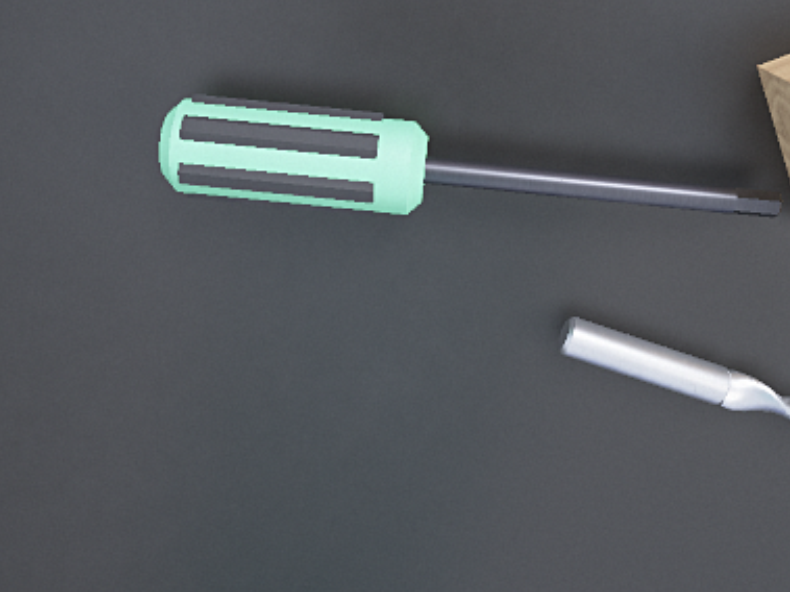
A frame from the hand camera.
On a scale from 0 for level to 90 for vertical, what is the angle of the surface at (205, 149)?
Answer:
8°
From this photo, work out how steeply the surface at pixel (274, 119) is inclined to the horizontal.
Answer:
68°
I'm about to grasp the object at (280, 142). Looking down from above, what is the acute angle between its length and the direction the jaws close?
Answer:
5°
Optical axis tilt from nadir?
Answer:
23°
